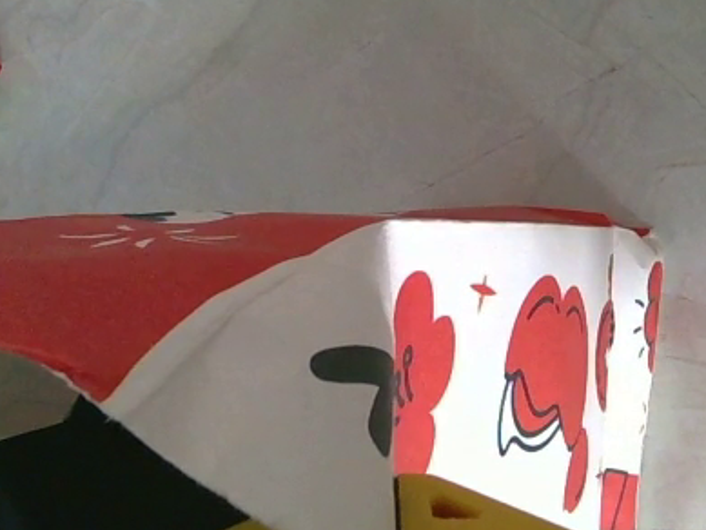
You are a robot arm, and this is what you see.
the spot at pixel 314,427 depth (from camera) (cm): 7
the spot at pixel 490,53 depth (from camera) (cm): 31
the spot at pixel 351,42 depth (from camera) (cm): 36
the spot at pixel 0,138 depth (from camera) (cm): 56
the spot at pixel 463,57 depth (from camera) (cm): 32
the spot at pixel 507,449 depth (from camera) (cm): 14
